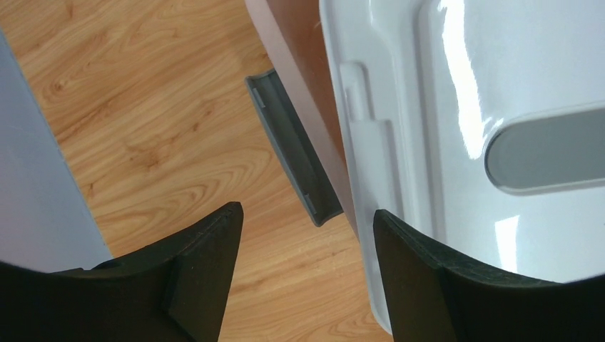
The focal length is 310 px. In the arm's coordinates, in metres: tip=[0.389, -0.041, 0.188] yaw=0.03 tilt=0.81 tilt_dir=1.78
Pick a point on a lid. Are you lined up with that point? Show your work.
Lid: pixel (469, 76)
Where the gripper would land if lowered straight down: (320, 199)
Offset right in the picture: about 0.074 m
Offset up in the picture: about 0.066 m
Picture right, in the arm's axes = (cos(yaw), sin(yaw)) = (cos(0.03), sin(0.03)) = (1.000, 0.030)
Picture up, in the arm's axes = (-sin(yaw), cos(yaw)) = (-0.030, 1.000)
Move = offset right * picture right + offset up * picture up = 0.074 * (1.000, 0.030) + 0.066 * (-0.030, 1.000) = (0.072, 0.068) m
Target = tip + move = (0.389, -0.041) + (0.072, 0.068) = (0.461, 0.027) m
Distance to move = sqrt(0.072^2 + 0.068^2) = 0.099 m
Lined up (within 0.02 m)? 0.099 >= 0.02, so no
